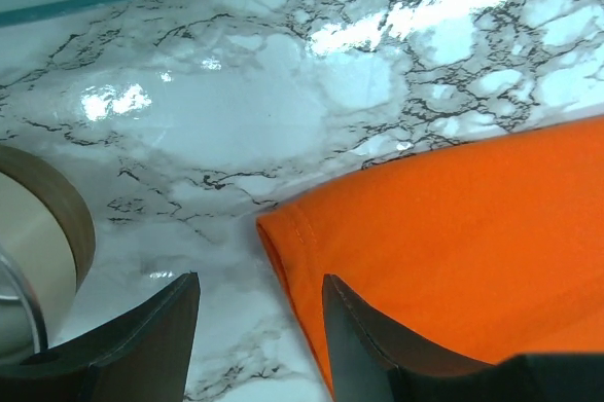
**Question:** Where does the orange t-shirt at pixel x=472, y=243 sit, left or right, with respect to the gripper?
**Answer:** right

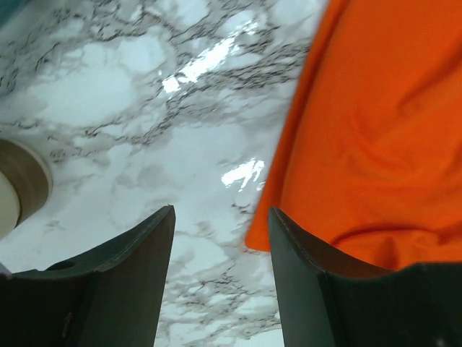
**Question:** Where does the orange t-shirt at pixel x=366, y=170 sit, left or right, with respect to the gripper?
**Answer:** right

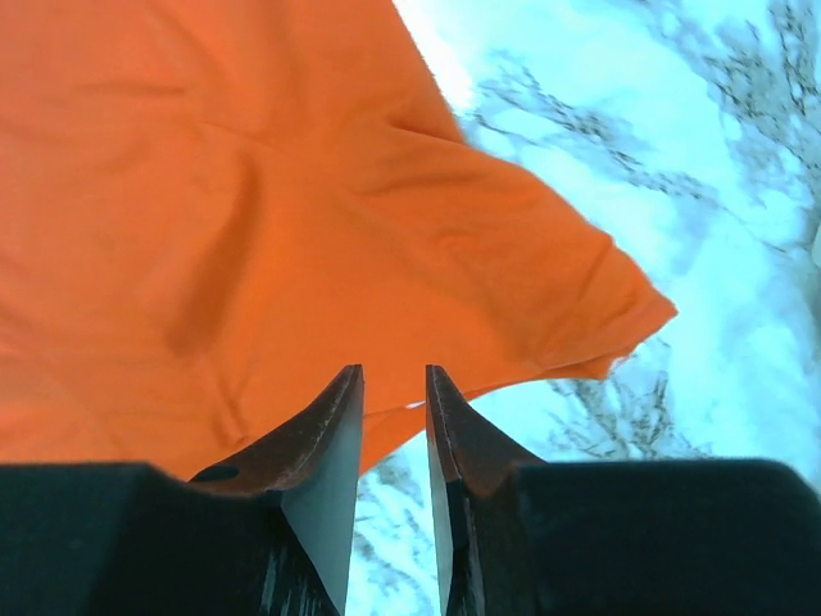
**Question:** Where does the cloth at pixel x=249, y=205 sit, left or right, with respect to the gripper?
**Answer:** left

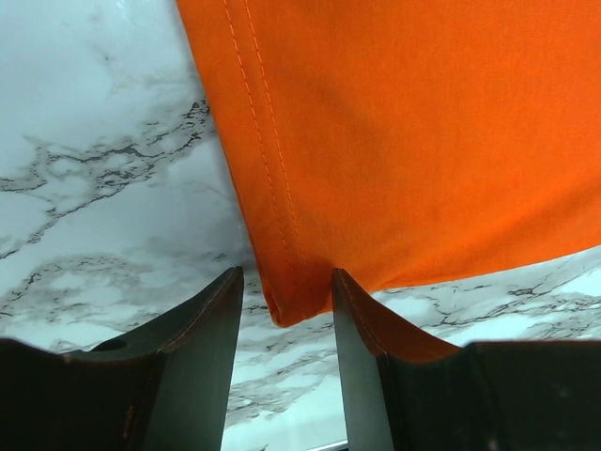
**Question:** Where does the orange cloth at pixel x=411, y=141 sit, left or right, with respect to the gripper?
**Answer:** right

